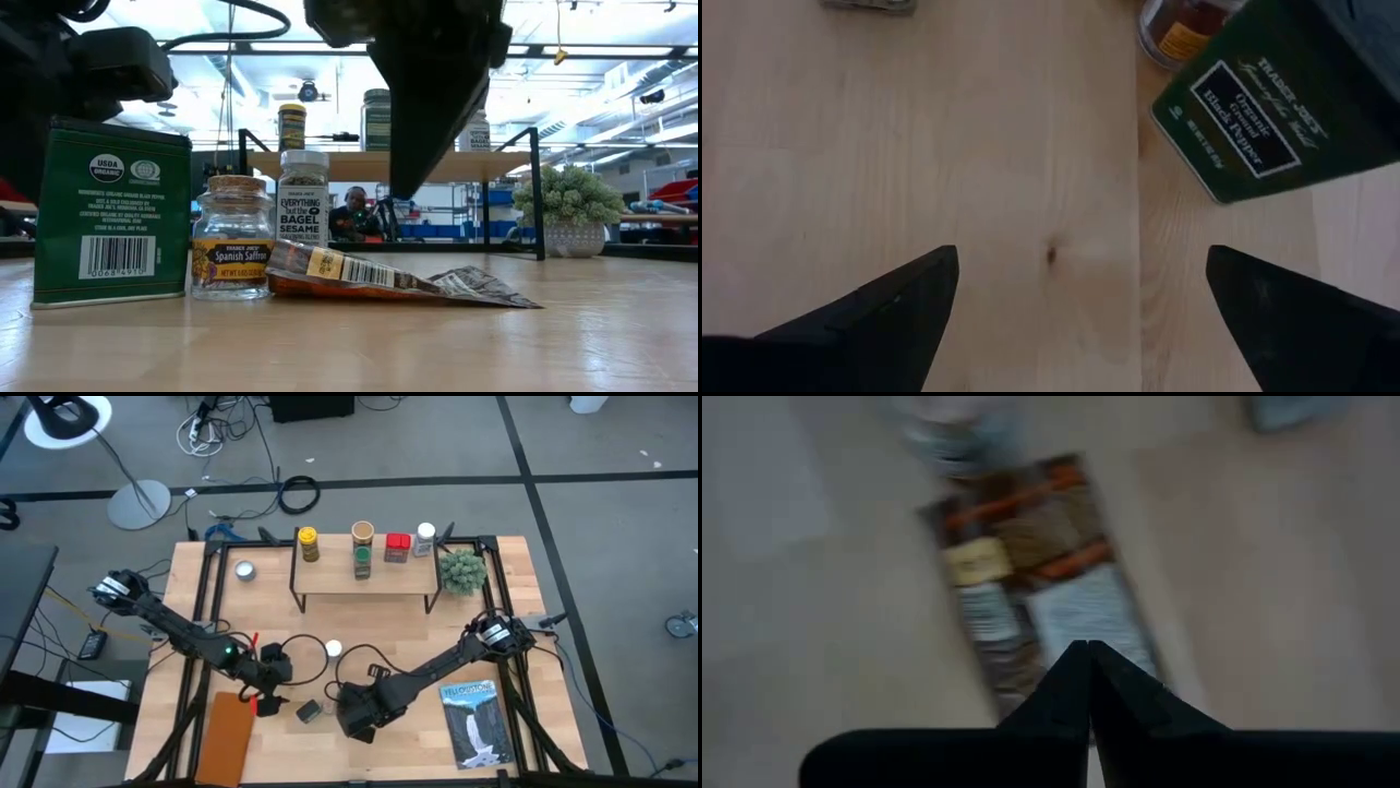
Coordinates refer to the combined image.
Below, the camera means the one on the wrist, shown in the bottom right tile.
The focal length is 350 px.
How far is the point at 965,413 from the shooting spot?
149mm

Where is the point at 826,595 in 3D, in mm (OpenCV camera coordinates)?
(-97, 1, 151)

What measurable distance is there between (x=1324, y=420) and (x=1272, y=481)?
38 millimetres

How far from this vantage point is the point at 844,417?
0.147 metres

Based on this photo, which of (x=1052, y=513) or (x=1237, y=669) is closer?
(x=1052, y=513)

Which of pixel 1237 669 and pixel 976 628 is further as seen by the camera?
pixel 1237 669

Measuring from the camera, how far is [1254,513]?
0.538 feet

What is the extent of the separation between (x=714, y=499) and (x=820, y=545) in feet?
0.148

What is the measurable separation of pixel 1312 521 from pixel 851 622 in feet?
0.708

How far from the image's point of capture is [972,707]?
0.159 m

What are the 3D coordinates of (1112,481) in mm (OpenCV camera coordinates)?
(27, -50, 158)

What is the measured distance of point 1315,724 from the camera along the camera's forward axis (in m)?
0.173

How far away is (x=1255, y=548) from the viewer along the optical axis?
16.5 cm

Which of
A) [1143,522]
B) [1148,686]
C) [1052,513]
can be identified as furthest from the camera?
[1143,522]

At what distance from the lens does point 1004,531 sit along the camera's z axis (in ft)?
0.431

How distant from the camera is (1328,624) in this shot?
0.560ft

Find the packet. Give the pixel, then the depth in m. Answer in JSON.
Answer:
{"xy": [1028, 582], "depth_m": 0.138}

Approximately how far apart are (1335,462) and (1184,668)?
0.121m
